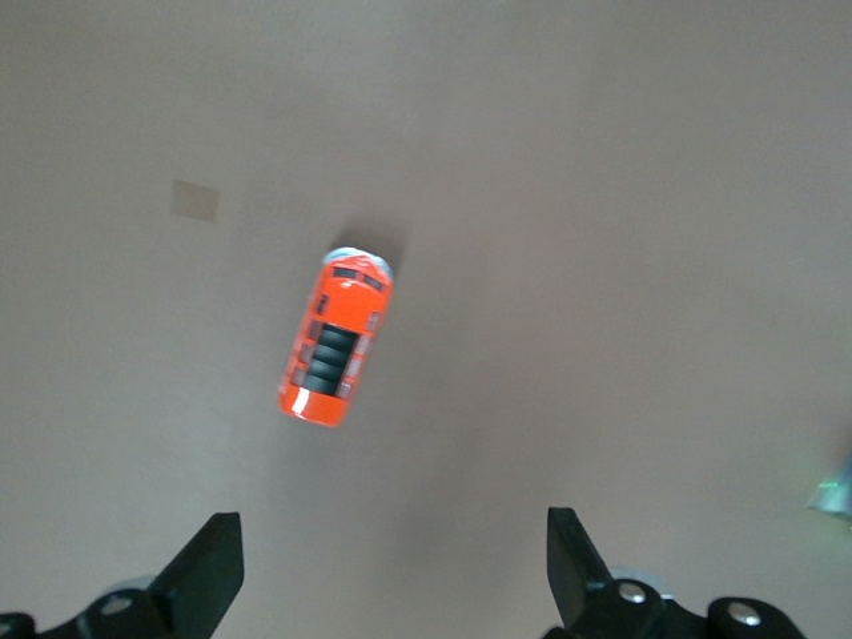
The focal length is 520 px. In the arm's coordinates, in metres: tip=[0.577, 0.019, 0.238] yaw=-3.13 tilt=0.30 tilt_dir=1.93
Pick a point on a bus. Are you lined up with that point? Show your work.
Bus: at (332, 353)
Where the gripper would land: (382, 314)
Error right in the picture ≈ -0.035 m
Error up in the picture ≈ -0.022 m
Picture right, in the arm's axes = (cos(yaw), sin(yaw)) = (cos(-3.13), sin(-3.13)) = (-1.000, -0.012)
Picture up, in the arm's axes = (-sin(yaw), cos(yaw)) = (0.012, -1.000)
Move = error right × picture right + error up × picture up = -0.035 × (-1.000, -0.012) + (-0.022) × (0.012, -1.000) = (0.035, 0.022) m
New position = tip + move = (0.577, 0.019) + (0.035, 0.022) = (0.612, 0.041) m
Length of the move = √(0.035² + 0.022²) = 0.041 m
Lined up (within 0.02 m)? 0.041 ≥ 0.02, so no
